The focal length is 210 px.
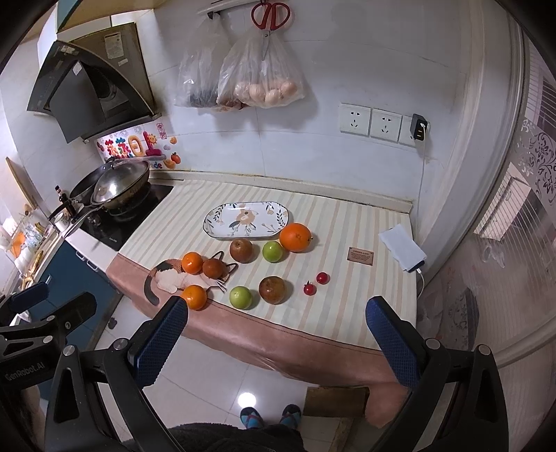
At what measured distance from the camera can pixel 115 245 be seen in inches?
27.07

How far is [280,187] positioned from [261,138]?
20.2cm

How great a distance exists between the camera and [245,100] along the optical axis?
50.2 centimetres

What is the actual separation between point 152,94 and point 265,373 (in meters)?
1.470

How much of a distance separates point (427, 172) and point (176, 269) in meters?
0.837

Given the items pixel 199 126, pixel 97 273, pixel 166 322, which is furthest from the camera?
pixel 97 273

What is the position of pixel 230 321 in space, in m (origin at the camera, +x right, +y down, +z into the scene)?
(-0.109, 0.202, 0.478)

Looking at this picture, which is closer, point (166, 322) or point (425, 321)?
point (166, 322)

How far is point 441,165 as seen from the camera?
0.495 metres

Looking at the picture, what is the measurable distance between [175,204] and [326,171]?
1.976ft

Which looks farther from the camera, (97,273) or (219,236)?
(97,273)

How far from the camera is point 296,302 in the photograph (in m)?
0.500

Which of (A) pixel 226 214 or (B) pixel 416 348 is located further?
(A) pixel 226 214

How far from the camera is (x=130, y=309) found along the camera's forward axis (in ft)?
4.352

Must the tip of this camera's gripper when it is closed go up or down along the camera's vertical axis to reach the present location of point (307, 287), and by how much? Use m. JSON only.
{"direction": "down", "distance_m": 0.088}

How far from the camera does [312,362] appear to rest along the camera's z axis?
39.8 cm

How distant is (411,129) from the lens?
44.5 cm

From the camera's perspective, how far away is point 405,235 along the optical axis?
57.7cm

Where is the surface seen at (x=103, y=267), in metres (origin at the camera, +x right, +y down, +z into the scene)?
(-0.668, 0.119, 0.623)

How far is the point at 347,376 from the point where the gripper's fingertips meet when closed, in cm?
38.7

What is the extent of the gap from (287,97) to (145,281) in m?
0.673

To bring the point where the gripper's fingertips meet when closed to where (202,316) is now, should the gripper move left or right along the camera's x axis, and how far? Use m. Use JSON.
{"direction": "left", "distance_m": 0.187}

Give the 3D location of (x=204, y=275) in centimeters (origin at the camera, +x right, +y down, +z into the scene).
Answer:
(-20.2, 10.9, 57.4)

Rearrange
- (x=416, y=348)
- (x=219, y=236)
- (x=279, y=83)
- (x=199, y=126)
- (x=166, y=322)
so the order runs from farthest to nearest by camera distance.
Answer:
(x=199, y=126) → (x=219, y=236) → (x=279, y=83) → (x=166, y=322) → (x=416, y=348)

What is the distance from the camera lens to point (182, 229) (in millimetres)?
709

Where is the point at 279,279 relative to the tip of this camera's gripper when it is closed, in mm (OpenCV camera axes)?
(6, 64, 365)

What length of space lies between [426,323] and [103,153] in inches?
81.19
